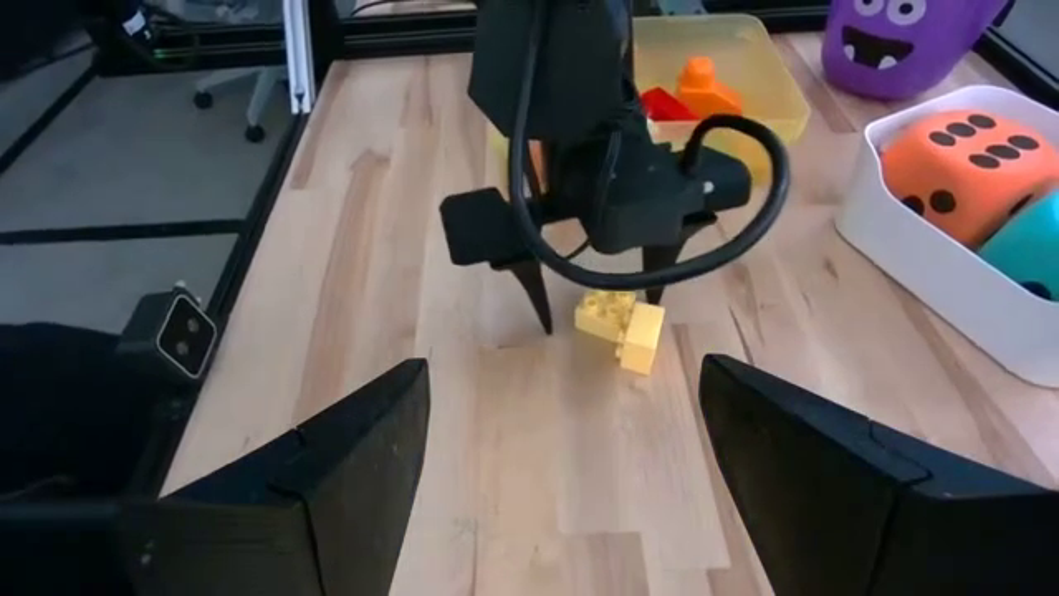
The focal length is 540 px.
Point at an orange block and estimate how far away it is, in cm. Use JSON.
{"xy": [707, 96], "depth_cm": 47.1}
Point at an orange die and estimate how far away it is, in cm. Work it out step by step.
Position in the image: (968, 163)
Opposite edges: (915, 209), (1020, 124)
Size in pixels = √((1020 - 915)² + (209 - 124)²) = 135 px
Actual size ≈ 8.5 cm
Depth = focal length × actual size / size in pixels = 540 × 8.5 / 135 = 34.0 cm
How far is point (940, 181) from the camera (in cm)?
34.7
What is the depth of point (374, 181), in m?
0.486
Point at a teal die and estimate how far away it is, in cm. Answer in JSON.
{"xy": [1020, 250], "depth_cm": 31.8}
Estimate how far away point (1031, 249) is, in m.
0.312
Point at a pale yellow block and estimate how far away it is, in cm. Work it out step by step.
Position in the image: (604, 308)
Opposite edges: (580, 303), (628, 319)
Size in pixels = √((628 - 580)² + (319 - 303)²) = 51 px
Actual size ≈ 3.3 cm
Depth = focal length × actual size / size in pixels = 540 × 3.3 / 51 = 34.9 cm
